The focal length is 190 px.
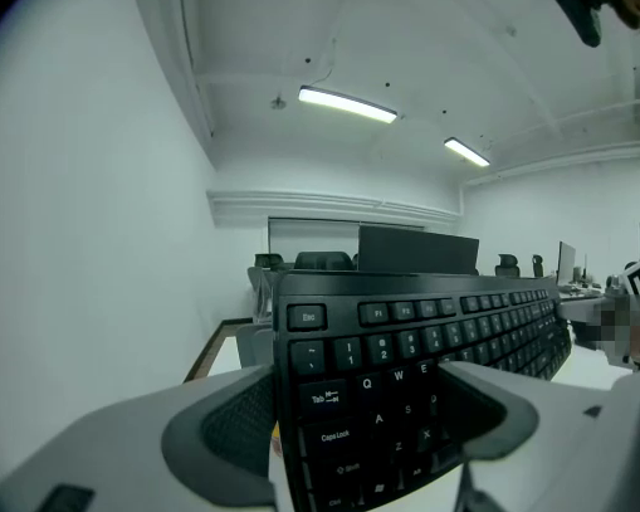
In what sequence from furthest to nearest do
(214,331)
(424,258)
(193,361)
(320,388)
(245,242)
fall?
(245,242) → (214,331) → (193,361) → (424,258) → (320,388)

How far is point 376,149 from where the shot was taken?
323.6 centimetres

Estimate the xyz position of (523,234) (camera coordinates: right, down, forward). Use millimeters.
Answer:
(3718, -515, 2343)

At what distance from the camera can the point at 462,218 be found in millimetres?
3694

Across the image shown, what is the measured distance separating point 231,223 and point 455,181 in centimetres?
491.6

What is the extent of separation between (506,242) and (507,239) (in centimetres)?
5.8

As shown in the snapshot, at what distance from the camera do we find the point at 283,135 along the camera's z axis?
2.988 meters

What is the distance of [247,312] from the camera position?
309.8cm

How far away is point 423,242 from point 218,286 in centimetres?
301.3

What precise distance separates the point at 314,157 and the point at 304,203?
833mm

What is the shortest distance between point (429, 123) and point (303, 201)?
244.6 cm

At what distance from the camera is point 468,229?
3.531 metres

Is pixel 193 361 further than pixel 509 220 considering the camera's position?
No

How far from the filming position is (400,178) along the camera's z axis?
349.2cm

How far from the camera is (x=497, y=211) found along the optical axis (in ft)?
9.448

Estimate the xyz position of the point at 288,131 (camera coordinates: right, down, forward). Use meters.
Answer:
(-0.568, -2.066, 2.937)

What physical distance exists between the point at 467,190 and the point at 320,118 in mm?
3590

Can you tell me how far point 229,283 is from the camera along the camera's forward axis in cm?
300.1

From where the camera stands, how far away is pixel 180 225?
1.694 m

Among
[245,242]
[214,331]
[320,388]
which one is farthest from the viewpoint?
[245,242]

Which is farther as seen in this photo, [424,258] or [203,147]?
[203,147]

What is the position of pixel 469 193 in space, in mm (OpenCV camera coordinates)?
(3390, -1566, 3522)

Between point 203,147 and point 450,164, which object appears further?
point 450,164
